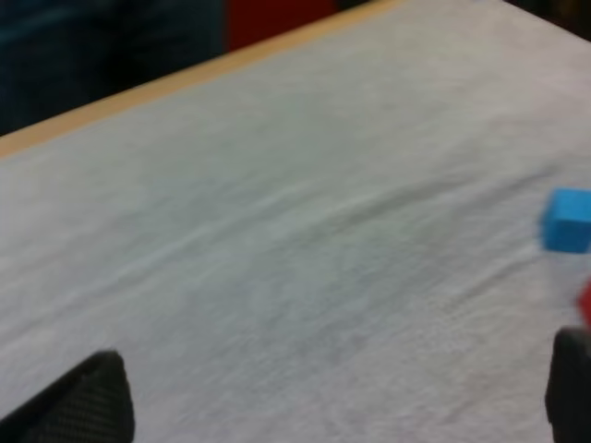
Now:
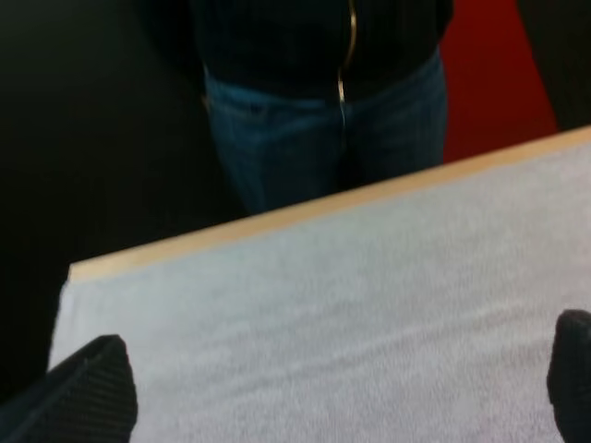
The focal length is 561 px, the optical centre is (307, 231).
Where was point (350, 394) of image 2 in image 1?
[140, 312]
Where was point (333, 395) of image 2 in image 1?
[121, 317]
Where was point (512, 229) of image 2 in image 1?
[296, 114]
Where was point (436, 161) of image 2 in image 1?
[215, 52]
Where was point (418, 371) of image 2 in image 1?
[213, 273]
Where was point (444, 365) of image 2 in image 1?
[240, 262]
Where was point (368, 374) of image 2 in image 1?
[159, 287]
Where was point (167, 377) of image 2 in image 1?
out of view
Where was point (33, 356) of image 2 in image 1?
out of view
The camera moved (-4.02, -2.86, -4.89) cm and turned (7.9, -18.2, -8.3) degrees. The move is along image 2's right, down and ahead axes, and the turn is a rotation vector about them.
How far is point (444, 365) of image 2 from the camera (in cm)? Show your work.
Same point in image 1: (240, 262)
Lens distortion: small
Without the rotation = (240, 262) rotated by (-7.9, 18.2, 8.3) degrees = (410, 345)
Parallax in x = 410 - 444 = -34 px
Pixels from centre = 410 - 307 = 103 px
Depth = (focal length * move right - pixels from centre * move ahead) / parallax = (561 * (-4.02) - 103 * (-4.89)) / (-34) = (-2255.22 - (-503.67)) / (-34) = -1751.55 / (-34) = 51.5 cm
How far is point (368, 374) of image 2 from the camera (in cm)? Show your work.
Same point in image 1: (159, 287)
Lens distortion: small
Without the rotation = (159, 287) rotated by (-7.9, 18.2, 8.3) degrees = (327, 355)
Parallax in x = 327 - 368 = -41 px
Pixels from centre = 327 - 307 = 20 px
Depth = (focal length * move right - pixels from centre * move ahead) / parallax = (561 * (-4.02) - 20 * (-4.89)) / (-41) = (-2255.22 - (-97.8)) / (-41) = -2157.42 / (-41) = 52.6 cm
